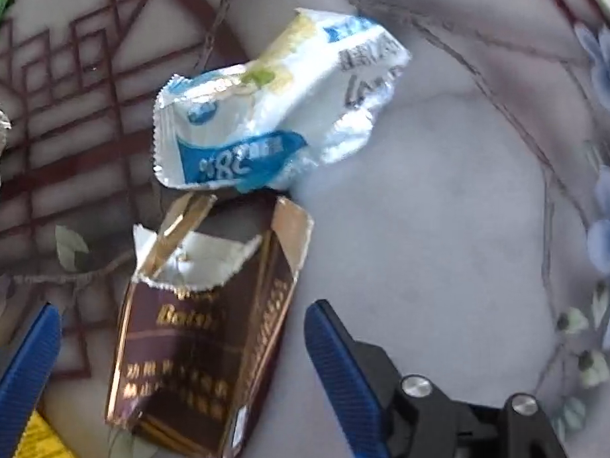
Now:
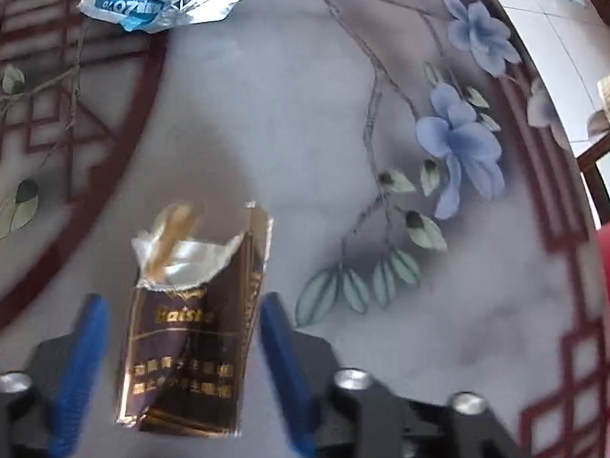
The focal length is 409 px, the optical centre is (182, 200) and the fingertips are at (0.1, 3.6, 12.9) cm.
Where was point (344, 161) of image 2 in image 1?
[523, 311]
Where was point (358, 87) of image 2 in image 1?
[531, 200]
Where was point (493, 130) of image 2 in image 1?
out of view
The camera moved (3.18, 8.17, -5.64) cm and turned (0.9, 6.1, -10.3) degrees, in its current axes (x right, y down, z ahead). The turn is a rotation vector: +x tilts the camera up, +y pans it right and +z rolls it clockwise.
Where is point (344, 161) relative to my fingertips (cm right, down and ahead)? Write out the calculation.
In image 1: (523, 311)
Lens distortion: too large to triangulate
Estimated depth: about 17.4 cm
Right of the camera: about 7.3 cm
Down from the camera: about -1.8 cm
From the fingertips = (right, down, depth) - fingertips = (7.3, -1.8, 17.4) - (0.1, 3.6, 12.9) = (7.2, -5.4, 4.5) cm
Would the fingertips close on that exact spot? no
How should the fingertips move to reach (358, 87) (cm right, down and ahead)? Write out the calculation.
In image 1: (531, 200)
Lens distortion: too large to triangulate
Estimated depth: about 18.5 cm
Right of the camera: about 8.8 cm
Down from the camera: about -5.7 cm
From the fingertips = (right, down, depth) - fingertips = (8.8, -5.7, 18.5) - (0.1, 3.6, 12.9) = (8.7, -9.3, 5.6) cm
Would the fingertips close on that exact spot? no
